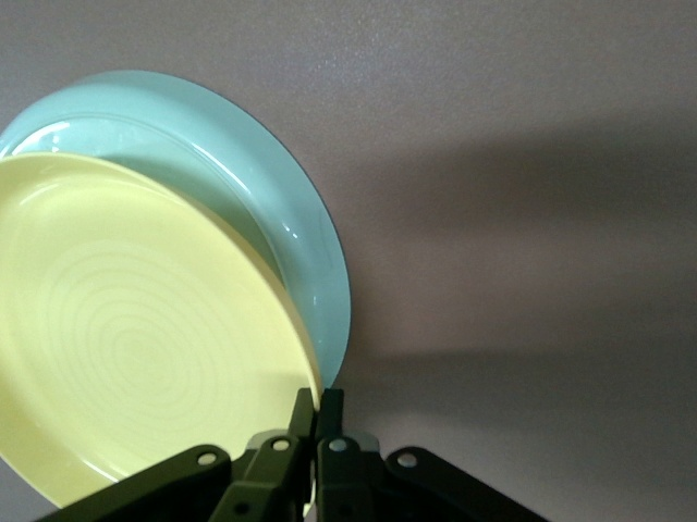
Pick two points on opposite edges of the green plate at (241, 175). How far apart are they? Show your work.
True size: about 13.3 cm
Opposite edges: (61, 90), (350, 295)
Size in the image = sqrt((350 - 61)^2 + (295 - 90)^2) = 354 px
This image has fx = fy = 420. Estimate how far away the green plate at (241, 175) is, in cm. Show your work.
Depth = focal length * true size / size in the image = 420 * 13.3 / 354 = 15.8 cm
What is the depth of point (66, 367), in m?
0.21
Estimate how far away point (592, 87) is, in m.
0.12
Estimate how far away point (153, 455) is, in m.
0.21
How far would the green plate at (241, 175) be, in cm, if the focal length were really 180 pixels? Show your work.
Depth = focal length * true size / size in the image = 180 * 13.3 / 354 = 6.8 cm
